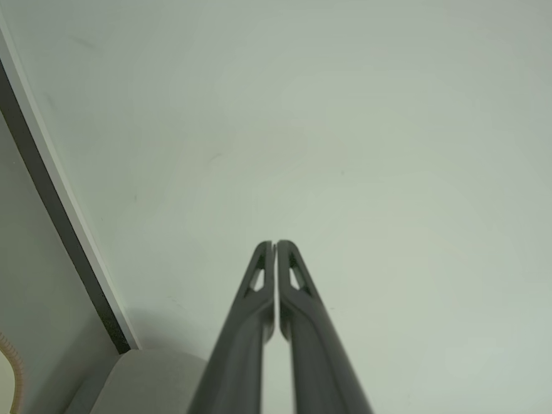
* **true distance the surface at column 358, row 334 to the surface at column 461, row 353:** 29.4 cm
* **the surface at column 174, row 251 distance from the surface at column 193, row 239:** 5.9 cm
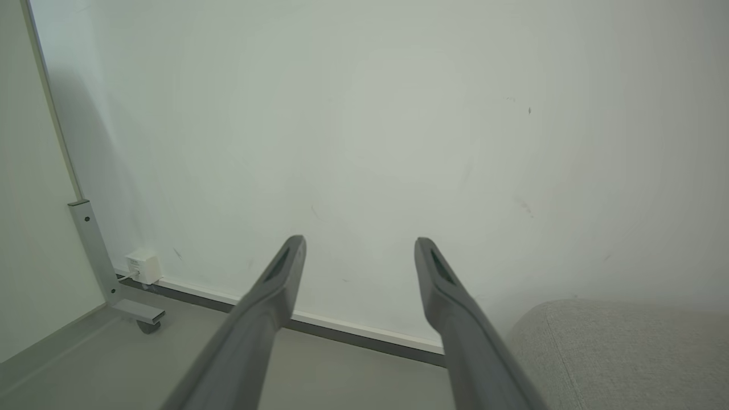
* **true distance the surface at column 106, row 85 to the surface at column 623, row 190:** 118.8 cm
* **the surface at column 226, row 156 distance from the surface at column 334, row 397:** 61.9 cm
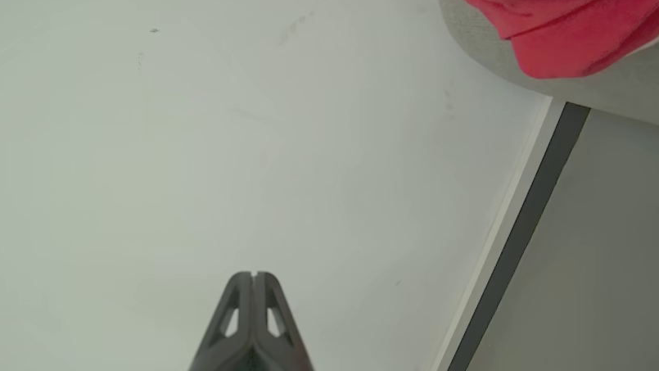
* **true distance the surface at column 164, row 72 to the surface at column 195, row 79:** 3.8 cm
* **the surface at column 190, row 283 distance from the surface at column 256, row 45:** 36.1 cm
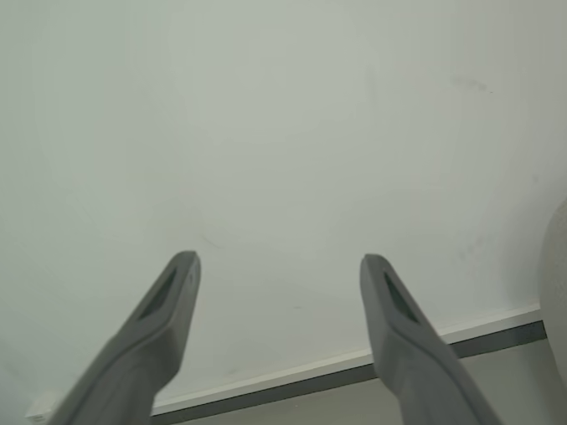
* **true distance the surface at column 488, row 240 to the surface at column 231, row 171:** 38.9 cm
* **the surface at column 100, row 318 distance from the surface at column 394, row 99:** 66.0 cm
